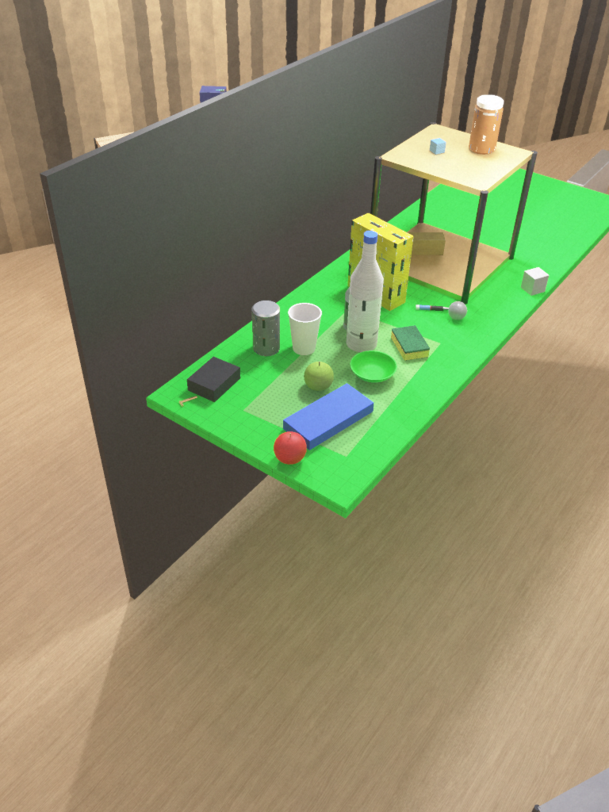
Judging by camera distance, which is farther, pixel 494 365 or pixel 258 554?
pixel 494 365

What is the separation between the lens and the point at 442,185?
2.603 metres

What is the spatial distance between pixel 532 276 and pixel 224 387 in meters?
0.894

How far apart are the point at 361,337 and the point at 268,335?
22.5 centimetres

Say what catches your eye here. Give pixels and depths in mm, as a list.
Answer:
- jar [486, 124]: 1989 mm
- block [438, 146]: 2026 mm

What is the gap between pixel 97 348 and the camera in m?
1.869

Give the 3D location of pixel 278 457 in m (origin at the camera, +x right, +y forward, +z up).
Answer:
(-0.052, 1.619, -0.106)

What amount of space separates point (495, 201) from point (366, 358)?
37.69 inches

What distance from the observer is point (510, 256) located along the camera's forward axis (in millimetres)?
2259

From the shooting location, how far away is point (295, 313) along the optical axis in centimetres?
190.0

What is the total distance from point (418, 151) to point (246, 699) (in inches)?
61.69

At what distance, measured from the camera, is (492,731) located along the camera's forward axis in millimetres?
2189

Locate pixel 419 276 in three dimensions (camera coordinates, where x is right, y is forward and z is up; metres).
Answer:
(0.314, 2.164, 0.353)

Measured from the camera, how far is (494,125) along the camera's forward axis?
199.3 cm

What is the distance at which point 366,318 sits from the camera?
6.113ft

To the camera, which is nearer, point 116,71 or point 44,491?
point 44,491

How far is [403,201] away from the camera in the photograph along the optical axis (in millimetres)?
2869

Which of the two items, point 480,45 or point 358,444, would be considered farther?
point 480,45
